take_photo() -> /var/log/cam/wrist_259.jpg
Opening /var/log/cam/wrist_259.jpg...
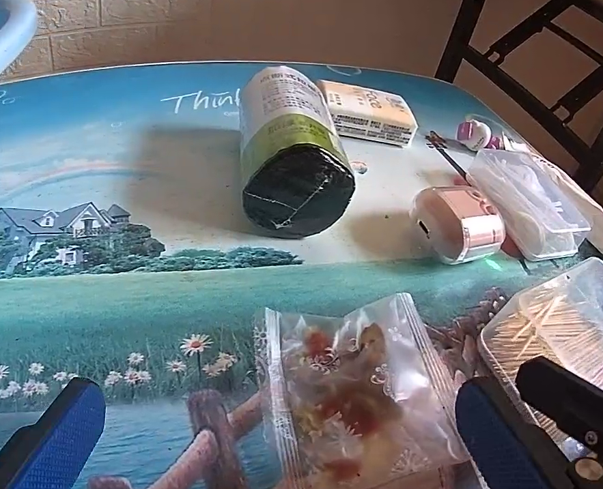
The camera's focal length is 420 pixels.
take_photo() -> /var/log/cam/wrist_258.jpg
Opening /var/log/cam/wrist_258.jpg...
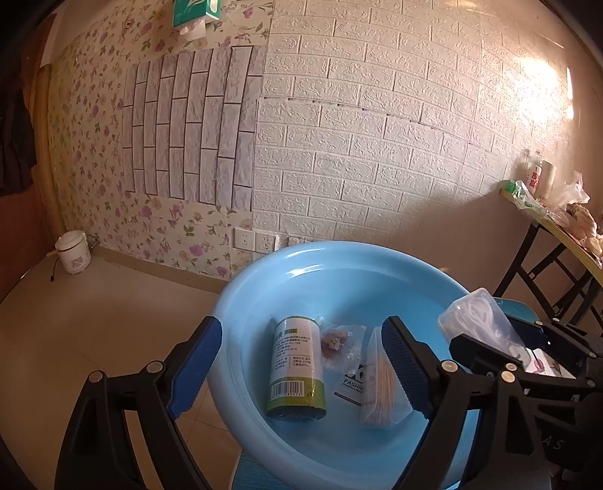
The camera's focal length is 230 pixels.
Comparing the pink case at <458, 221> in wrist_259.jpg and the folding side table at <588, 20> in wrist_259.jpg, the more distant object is the folding side table.
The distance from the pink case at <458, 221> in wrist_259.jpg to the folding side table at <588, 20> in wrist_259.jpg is seventy-one centimetres.
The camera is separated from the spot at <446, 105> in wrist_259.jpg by thirty-six centimetres.
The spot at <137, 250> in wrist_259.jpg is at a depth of seventeen centimetres.
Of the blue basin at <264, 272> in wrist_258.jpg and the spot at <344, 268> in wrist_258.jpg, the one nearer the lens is the blue basin at <264, 272> in wrist_258.jpg.
